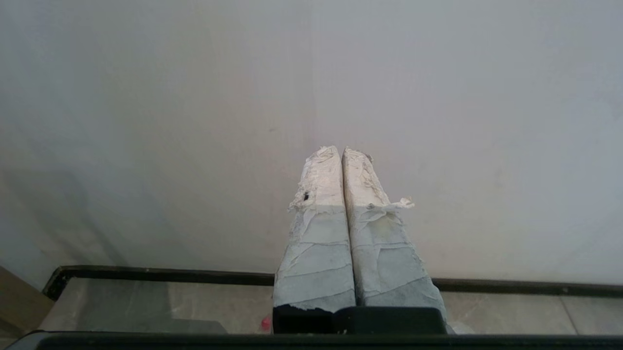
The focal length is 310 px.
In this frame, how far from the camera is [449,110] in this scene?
0.412m

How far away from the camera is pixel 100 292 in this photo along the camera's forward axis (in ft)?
2.540

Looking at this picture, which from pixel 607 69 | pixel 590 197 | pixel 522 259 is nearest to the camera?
pixel 607 69

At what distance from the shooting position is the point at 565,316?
0.705m

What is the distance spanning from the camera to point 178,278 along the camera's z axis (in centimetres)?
79.2

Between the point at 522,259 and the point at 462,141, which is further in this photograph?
the point at 522,259

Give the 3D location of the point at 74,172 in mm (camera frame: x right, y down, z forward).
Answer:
(-403, -7, 534)

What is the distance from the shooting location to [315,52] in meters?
0.363

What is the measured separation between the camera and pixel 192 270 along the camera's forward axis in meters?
0.780

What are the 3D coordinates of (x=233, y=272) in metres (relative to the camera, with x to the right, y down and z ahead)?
(-0.193, 0.238, 0.780)

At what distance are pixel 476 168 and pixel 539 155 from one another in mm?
88

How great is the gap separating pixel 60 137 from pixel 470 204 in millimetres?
671

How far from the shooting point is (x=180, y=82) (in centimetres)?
40.0

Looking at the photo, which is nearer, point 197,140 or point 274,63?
point 274,63

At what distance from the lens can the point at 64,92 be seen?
1.372 feet

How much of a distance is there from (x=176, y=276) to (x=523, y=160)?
0.784 meters

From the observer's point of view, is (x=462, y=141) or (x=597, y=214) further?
(x=597, y=214)

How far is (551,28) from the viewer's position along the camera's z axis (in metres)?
0.334

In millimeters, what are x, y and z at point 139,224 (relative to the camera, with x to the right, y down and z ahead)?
(-347, 96, 637)

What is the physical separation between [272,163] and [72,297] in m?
0.670

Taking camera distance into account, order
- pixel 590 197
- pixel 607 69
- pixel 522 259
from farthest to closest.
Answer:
pixel 522 259 > pixel 590 197 > pixel 607 69

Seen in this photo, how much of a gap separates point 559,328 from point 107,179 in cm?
97.5

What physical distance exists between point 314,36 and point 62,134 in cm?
40.8
